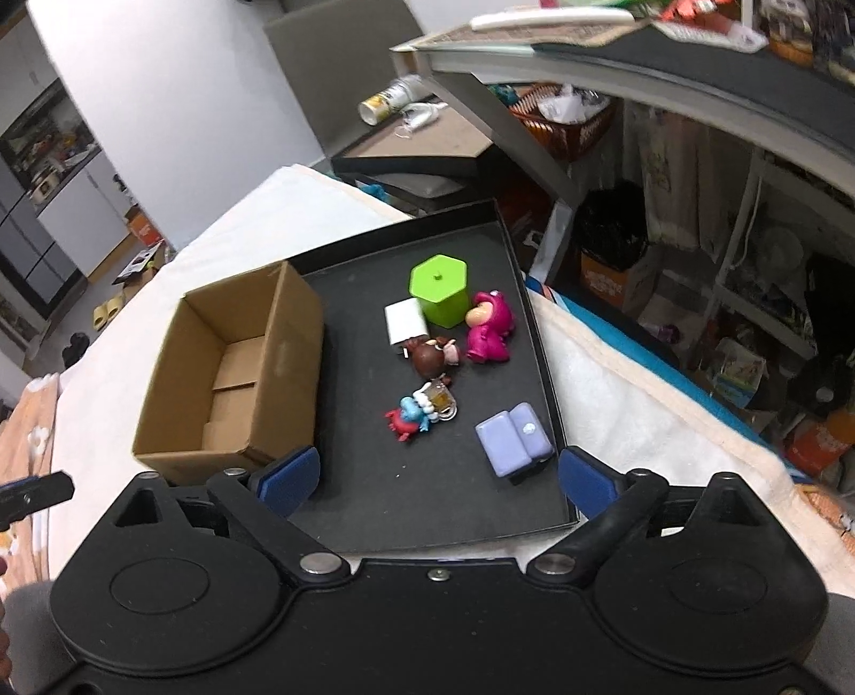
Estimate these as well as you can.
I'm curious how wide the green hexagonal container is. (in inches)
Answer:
~2.2 inches
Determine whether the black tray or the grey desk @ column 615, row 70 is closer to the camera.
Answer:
The grey desk
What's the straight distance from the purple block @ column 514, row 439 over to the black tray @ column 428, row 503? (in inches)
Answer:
~3.7 inches
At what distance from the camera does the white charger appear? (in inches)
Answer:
~15.6 inches
